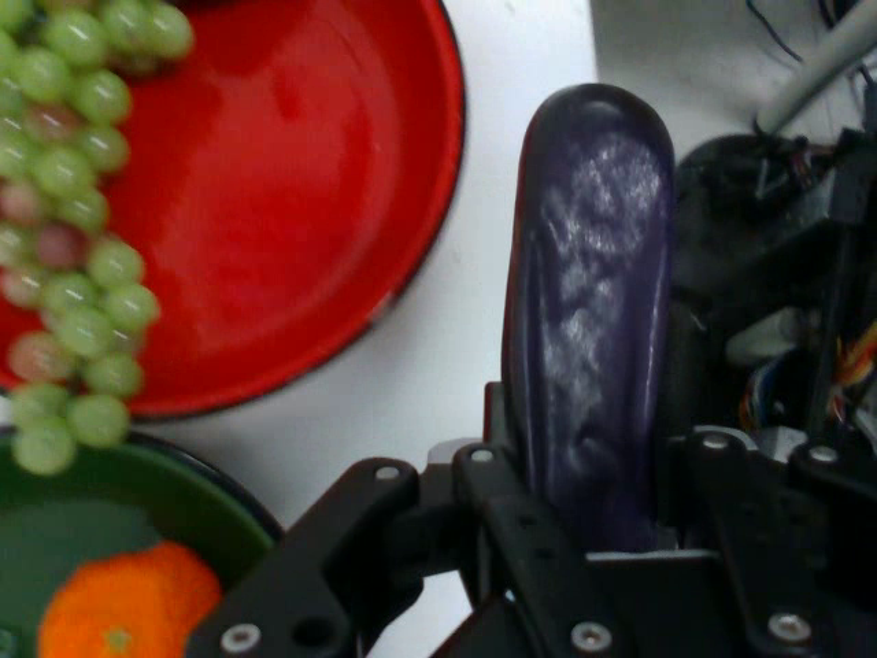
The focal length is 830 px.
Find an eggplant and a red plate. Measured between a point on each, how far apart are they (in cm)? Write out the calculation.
Eggplant: at (591, 302), depth ~ 16.9 cm
Red plate: at (303, 178), depth ~ 34.6 cm
Offset in the image plane ~ 10.5 cm
Depth offset = 34.6 - 16.9 = 17.7 cm
Total distance = sqrt(offset in the image plane**2 + depth offset**2) = sqrt(10.5**2 + 17.7**2) = 20.6 cm
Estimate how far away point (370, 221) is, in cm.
33.9
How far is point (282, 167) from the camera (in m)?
0.347
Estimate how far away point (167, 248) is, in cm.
34.0
